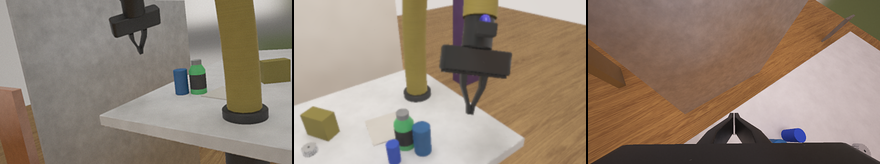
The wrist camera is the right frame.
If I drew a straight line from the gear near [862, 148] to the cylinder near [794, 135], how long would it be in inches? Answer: 8.9 inches
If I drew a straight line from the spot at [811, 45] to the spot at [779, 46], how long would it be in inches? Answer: 29.5 inches
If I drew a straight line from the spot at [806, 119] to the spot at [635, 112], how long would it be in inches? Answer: 56.3 inches
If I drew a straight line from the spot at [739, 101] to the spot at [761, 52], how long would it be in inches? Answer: 24.6 inches
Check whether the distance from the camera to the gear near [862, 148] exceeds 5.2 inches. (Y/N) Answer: Y
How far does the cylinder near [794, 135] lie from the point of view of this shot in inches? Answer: 9.1 inches
